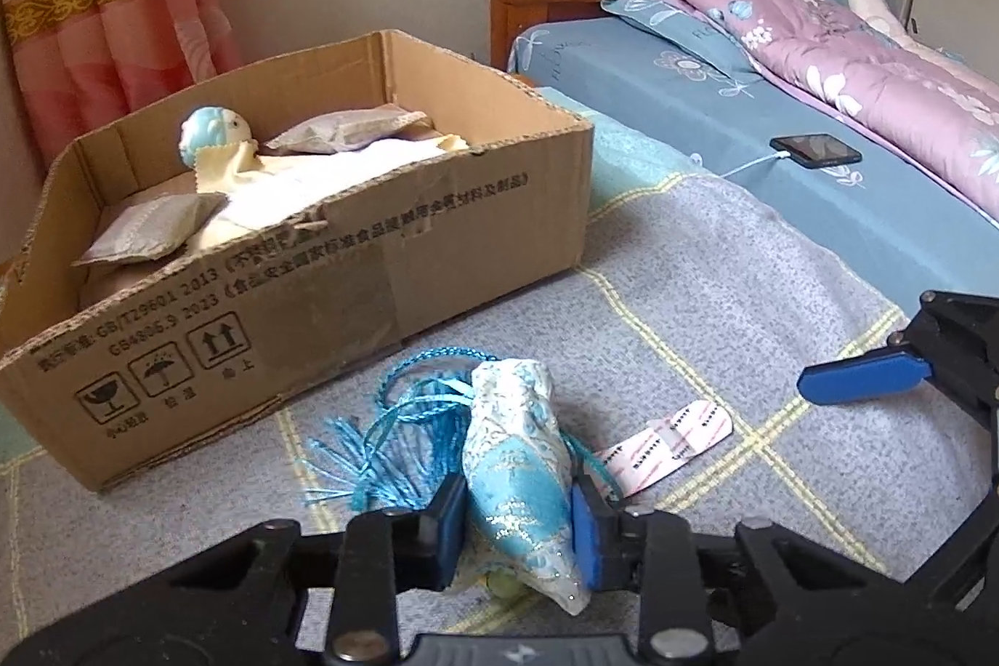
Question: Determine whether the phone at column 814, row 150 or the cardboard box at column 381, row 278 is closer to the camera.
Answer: It's the cardboard box.

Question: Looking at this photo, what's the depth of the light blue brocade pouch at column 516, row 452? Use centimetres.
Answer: Its depth is about 14.3 cm.

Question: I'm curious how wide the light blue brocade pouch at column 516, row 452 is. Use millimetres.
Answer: Something like 27 mm.

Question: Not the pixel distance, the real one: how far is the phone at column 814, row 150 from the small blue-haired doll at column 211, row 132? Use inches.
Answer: ~27.9 in

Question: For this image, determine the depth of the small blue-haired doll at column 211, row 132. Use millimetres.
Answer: Estimated at 275 mm.

